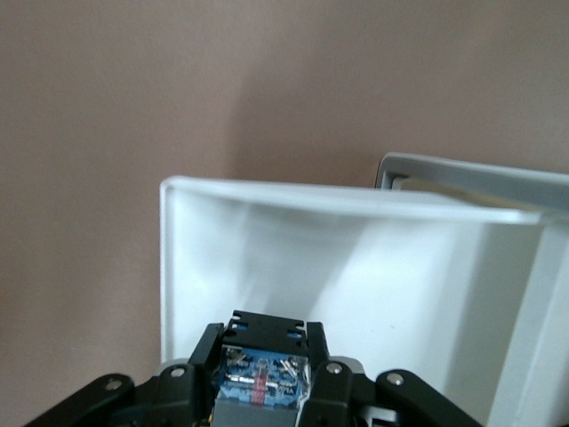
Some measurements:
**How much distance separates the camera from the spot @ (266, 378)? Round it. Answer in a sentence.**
In this image, the depth of the spot @ (266, 378) is roughly 12 centimetres.

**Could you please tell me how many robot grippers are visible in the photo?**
One gripper

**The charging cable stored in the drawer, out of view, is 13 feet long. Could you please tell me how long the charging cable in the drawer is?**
13 feet

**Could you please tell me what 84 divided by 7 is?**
12

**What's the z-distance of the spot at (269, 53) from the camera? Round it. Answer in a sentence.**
In camera coordinates, the spot at (269, 53) has a depth of 24 centimetres.

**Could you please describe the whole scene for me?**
A white container with smooth sides fills much of the lower right, with a grey bar-like piece behind its upper edge. A black gripper with visible screws and a blue electronic part reaches in from the bottom. The background is a plain brownish surface with soft shadows.

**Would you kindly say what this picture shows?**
It shows a black gripper in front of a white, open container on a plain brownish surface.

